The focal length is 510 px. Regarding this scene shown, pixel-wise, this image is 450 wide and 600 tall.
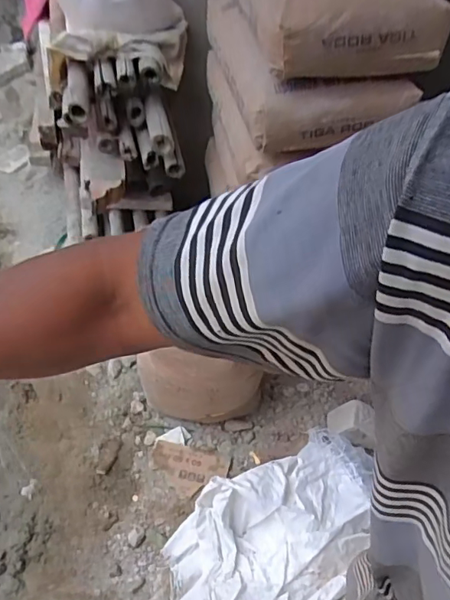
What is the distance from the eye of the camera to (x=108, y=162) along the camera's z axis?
1.511 m

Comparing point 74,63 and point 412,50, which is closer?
point 412,50

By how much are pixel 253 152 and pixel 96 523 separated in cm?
102.7

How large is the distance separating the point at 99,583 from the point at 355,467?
0.732 meters

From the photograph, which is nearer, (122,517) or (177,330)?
(177,330)

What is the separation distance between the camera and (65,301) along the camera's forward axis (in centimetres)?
35.9

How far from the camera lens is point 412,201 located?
0.701ft

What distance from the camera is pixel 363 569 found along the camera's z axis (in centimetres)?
50.4

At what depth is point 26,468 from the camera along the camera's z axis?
152.9cm

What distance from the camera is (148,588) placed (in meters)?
1.211

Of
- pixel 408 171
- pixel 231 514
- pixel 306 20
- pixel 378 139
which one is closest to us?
pixel 408 171

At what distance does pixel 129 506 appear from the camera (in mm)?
1379

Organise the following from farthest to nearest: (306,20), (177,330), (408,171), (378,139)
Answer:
(306,20)
(177,330)
(378,139)
(408,171)

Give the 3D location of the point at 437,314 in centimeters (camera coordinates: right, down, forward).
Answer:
(9.2, 0.8, 22.1)

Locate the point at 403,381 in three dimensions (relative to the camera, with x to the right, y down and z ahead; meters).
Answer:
(0.089, 0.041, 0.247)

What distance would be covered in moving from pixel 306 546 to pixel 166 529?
1.277ft

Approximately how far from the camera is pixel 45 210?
2.245 m

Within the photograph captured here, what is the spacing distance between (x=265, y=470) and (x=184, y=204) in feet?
3.007

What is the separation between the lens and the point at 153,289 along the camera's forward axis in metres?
0.321

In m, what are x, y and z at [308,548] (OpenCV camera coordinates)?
(0.201, 0.602, 1.153)

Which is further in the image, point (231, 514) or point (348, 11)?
point (231, 514)

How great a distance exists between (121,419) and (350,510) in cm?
73.9

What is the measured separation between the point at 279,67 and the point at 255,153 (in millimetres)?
174
